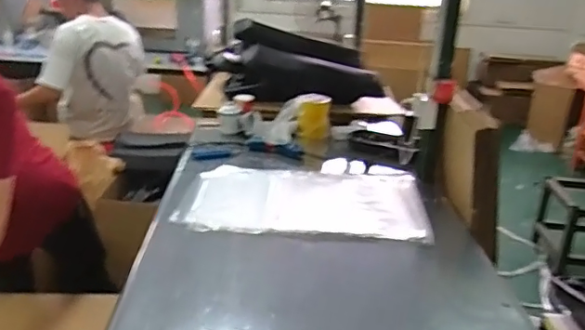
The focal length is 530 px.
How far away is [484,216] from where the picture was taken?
1.312 metres

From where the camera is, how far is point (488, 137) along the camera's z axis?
1.272m

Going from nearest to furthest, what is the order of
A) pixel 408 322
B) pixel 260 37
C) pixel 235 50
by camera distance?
pixel 408 322 < pixel 260 37 < pixel 235 50

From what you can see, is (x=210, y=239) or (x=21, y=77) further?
(x=21, y=77)

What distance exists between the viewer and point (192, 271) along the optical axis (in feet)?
3.557

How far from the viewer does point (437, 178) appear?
1505mm

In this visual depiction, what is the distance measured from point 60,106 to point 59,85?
0.151 m

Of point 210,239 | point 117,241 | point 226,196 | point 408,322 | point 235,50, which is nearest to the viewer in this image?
point 408,322

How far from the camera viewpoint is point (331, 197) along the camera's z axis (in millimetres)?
1449

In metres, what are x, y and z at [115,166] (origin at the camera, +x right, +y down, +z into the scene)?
(-0.702, 0.007, 2.093)

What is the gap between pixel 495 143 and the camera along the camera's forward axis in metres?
1.299

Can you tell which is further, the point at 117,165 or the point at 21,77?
the point at 21,77

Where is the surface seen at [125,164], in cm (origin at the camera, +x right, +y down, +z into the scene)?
(-66.9, -0.4, 211.6)

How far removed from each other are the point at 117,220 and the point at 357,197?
1027 millimetres

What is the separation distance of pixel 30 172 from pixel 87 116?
51.07 inches

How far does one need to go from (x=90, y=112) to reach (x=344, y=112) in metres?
1.220

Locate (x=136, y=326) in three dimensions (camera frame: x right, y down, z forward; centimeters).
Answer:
(-26.6, 27.7, 90.5)

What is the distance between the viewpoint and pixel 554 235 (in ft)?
8.681

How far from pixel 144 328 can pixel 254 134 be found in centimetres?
104.6

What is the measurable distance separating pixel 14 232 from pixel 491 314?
1.121m

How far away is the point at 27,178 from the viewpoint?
126.4cm

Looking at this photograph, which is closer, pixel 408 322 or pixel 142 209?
pixel 408 322

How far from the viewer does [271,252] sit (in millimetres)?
1212
